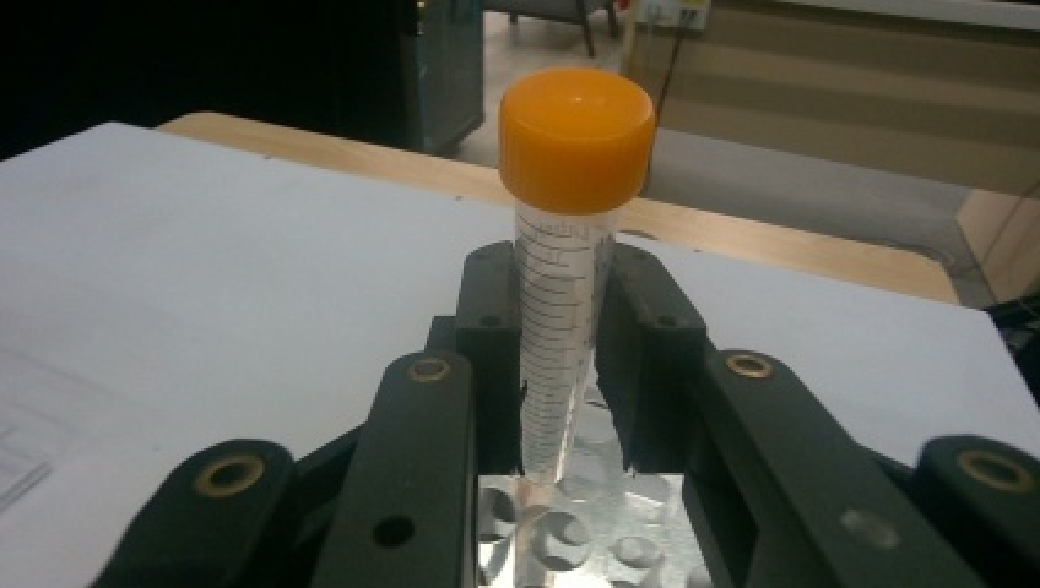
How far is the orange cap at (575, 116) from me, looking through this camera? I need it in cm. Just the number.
6.7
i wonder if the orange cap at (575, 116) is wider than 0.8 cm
yes
